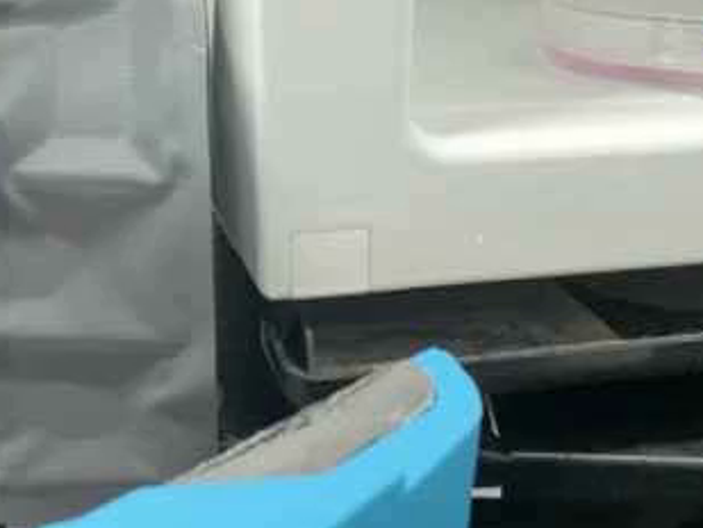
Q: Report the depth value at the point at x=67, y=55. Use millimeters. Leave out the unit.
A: 210
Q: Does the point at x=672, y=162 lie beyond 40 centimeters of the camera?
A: no
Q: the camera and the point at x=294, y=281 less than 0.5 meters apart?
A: yes
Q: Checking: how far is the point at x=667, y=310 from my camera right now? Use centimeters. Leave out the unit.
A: 27.4
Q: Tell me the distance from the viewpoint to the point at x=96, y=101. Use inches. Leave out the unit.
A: 8.4
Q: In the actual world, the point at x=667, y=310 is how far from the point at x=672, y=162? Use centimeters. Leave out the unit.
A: 4.2
